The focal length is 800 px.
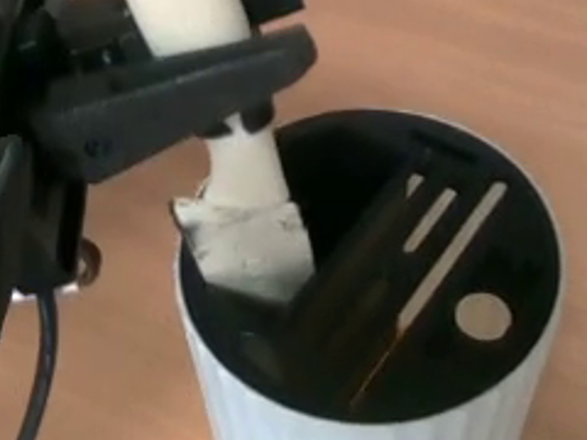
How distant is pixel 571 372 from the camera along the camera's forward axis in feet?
1.602

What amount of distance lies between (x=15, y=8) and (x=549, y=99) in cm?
48.3

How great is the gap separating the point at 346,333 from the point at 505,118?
0.382 m

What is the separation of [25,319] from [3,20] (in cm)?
31.5

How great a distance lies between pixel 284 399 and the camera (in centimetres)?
29.3

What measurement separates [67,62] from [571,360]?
1.189 feet

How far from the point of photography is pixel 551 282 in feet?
1.005

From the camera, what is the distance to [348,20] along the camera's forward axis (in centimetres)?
70.8

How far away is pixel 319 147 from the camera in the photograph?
0.329 m

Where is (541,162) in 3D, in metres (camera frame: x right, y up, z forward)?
(0.184, 0.044, 0.596)

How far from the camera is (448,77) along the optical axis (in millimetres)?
658

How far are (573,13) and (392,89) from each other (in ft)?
0.558

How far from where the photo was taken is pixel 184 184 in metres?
0.593

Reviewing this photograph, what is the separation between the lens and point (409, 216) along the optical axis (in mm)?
324

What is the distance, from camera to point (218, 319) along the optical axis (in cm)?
30.9

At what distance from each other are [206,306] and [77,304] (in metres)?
0.264

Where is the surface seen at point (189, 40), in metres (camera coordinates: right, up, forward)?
(-0.034, 0.058, 0.254)

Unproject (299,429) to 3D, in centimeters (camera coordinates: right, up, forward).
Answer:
(0.2, -7.7, 29.8)
